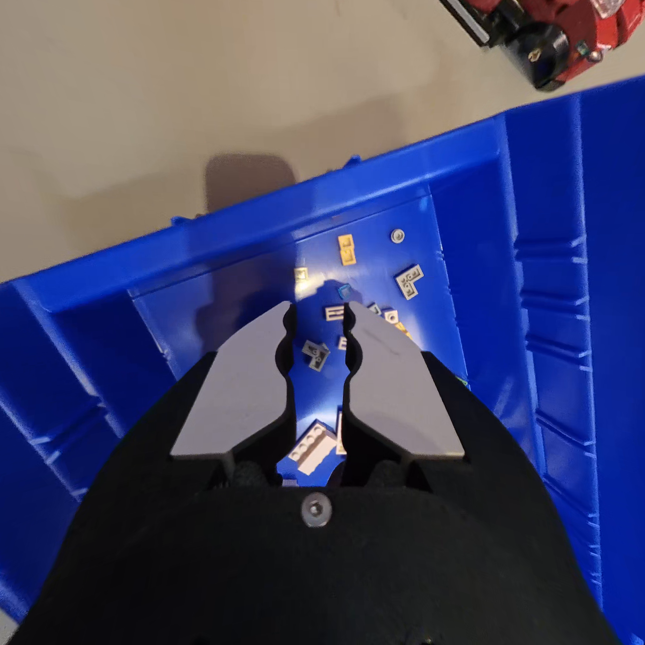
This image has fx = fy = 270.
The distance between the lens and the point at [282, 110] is 14.1 cm.
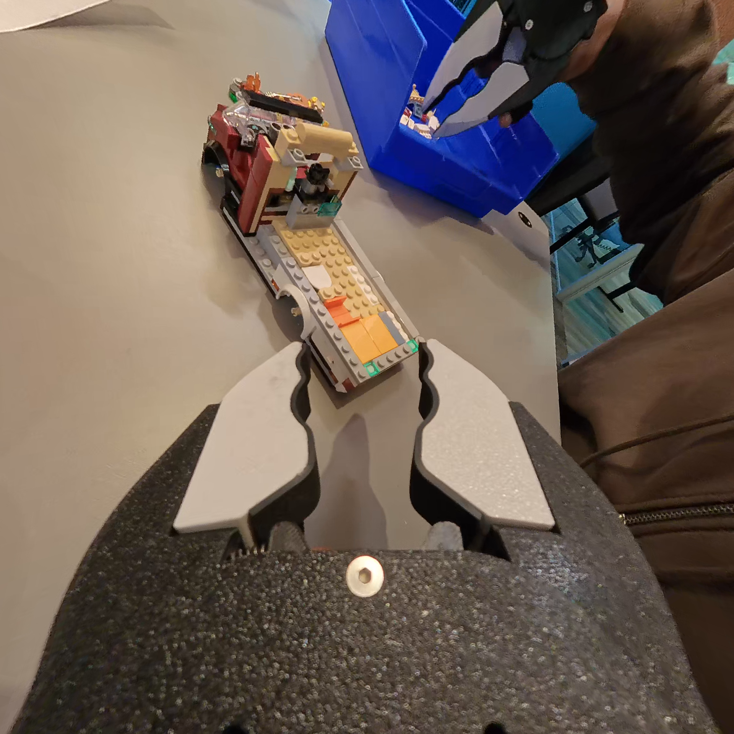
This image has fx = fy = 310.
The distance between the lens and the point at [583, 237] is 386.1 cm.
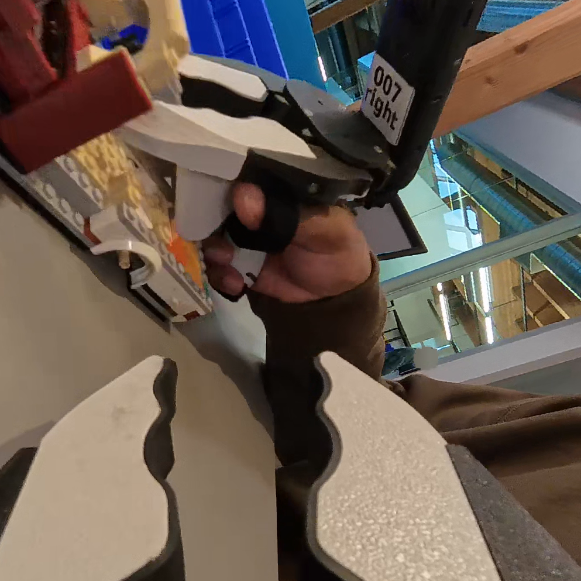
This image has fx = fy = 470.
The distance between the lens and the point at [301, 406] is 38.7 cm.
